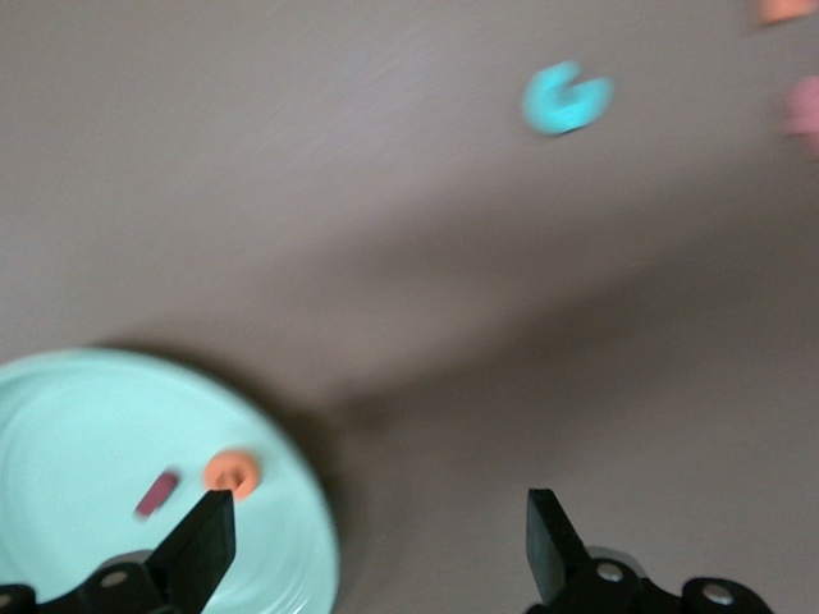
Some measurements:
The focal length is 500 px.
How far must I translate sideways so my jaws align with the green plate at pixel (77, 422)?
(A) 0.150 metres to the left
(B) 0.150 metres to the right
A
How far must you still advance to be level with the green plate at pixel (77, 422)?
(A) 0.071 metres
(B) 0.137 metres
A
